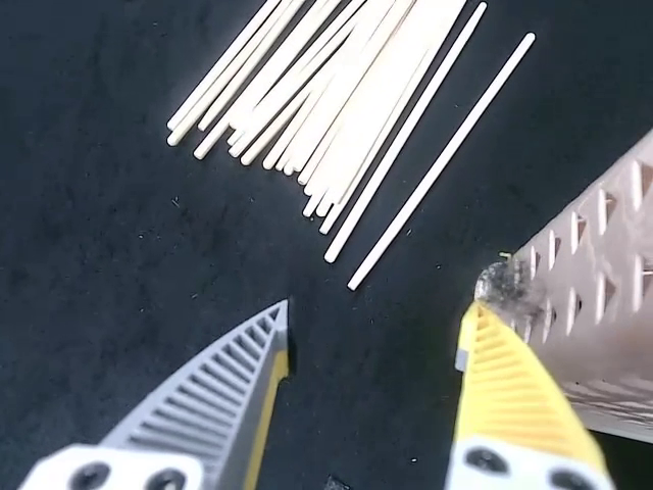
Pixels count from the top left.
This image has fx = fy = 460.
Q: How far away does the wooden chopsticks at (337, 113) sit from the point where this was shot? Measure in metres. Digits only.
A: 0.266
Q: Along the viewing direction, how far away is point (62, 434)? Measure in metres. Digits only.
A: 0.220
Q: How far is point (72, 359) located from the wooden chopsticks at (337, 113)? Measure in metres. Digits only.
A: 0.190
